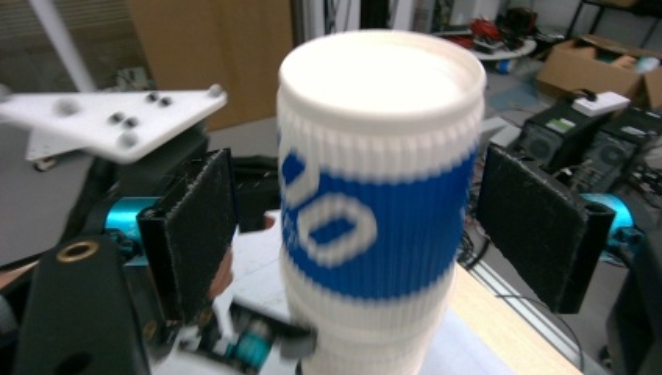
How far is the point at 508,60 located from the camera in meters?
2.490

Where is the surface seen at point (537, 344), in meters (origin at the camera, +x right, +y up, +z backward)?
(0.257, -0.196, -0.418)

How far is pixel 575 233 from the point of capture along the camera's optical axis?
0.066 metres

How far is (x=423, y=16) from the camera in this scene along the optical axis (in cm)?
262.2

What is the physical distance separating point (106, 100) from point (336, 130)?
122 millimetres

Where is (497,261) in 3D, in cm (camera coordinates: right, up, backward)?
(64.4, -28.9, -130.8)

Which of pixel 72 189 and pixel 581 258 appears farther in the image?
pixel 72 189

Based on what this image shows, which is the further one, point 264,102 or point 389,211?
point 264,102

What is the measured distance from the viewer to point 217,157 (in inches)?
3.86

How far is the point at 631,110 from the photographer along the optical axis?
1427 mm

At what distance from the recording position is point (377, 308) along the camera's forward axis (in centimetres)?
12.4

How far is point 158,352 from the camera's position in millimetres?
142

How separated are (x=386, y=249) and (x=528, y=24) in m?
3.209

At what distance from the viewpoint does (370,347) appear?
137 millimetres

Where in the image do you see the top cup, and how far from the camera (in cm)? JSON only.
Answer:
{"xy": [378, 205], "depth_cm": 10.2}

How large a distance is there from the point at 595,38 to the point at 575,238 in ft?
9.526

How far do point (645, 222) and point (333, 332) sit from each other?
0.350 feet

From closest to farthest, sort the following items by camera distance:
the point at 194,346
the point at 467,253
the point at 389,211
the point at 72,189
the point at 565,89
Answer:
the point at 389,211 → the point at 194,346 → the point at 467,253 → the point at 72,189 → the point at 565,89
